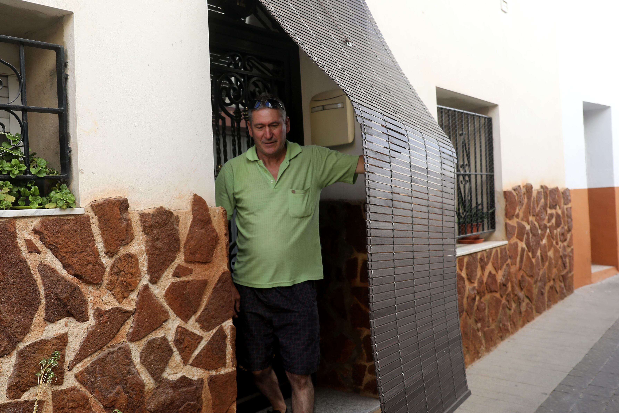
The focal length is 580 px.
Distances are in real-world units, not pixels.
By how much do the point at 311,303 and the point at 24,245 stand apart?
1628 millimetres

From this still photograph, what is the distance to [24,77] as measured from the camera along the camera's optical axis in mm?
2151

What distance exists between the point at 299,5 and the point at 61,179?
152cm

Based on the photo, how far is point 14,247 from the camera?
6.43ft

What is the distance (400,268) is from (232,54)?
183 centimetres

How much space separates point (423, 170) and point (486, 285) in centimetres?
287

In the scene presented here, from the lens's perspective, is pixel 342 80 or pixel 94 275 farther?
pixel 342 80

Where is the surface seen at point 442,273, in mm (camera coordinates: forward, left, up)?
(3386, -754, -383)

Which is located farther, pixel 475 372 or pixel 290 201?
pixel 475 372

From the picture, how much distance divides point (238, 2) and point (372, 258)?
2113mm

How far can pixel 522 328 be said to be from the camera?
641cm

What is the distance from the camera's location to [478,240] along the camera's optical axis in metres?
5.90

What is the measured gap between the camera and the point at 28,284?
1998 millimetres

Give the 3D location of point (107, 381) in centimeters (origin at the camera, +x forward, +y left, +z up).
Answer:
(224, 80, -69)

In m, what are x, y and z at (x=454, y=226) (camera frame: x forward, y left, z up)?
(3.56, -0.87, -0.12)

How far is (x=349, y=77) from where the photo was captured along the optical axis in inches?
108

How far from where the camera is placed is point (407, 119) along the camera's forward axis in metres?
3.09

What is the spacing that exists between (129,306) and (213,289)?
47cm

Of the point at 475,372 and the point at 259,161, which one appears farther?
the point at 475,372

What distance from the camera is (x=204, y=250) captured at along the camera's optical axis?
2664mm

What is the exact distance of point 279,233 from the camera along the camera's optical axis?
3.07 meters

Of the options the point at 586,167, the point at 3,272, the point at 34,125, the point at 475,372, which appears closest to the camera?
the point at 3,272

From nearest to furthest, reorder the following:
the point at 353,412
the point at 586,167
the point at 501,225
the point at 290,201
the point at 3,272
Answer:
the point at 3,272 < the point at 290,201 < the point at 353,412 < the point at 501,225 < the point at 586,167
